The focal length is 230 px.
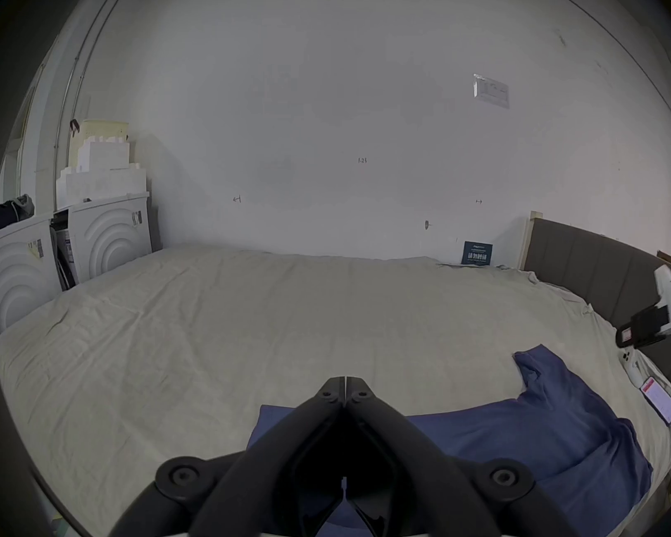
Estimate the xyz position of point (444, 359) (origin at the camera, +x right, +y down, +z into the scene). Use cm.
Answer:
(21.2, 17.7, 40.1)

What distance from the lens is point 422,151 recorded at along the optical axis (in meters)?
0.978

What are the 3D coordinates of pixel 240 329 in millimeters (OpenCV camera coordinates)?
(-208, 131, 472)

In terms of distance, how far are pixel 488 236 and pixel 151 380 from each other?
140.9cm

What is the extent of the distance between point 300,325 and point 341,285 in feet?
0.847

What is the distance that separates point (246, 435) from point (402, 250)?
3.424 feet

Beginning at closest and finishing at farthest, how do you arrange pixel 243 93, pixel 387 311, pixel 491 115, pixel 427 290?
pixel 387 311
pixel 427 290
pixel 491 115
pixel 243 93

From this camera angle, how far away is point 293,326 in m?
0.496

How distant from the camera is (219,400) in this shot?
290 millimetres

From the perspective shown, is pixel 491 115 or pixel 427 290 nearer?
pixel 427 290

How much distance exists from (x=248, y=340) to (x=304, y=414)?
1.343 ft

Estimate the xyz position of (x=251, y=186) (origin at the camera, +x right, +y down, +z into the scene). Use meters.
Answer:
(-0.431, -0.422, 1.114)

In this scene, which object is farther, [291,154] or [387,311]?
[291,154]

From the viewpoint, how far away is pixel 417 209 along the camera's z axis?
3.499 feet

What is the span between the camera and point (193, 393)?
293mm

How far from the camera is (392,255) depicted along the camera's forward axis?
1.143m

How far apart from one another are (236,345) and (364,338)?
260mm

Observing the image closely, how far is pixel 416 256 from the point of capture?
1.147m

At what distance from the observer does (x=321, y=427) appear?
0.231ft

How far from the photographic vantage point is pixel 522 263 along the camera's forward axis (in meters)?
0.981

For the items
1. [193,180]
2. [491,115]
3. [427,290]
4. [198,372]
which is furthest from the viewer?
[193,180]

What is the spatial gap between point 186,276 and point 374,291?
0.659 m

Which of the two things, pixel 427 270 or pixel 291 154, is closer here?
pixel 427 270
